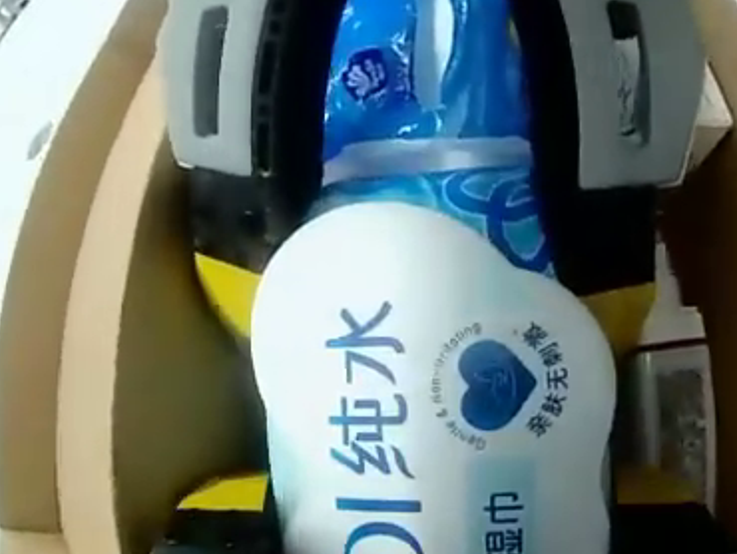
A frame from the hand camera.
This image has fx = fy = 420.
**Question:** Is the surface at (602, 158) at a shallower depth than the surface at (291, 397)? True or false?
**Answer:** true

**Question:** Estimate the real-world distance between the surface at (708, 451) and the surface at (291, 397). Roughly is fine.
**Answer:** About 5 inches.

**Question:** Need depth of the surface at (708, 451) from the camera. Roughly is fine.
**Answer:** Depth: 3 inches.

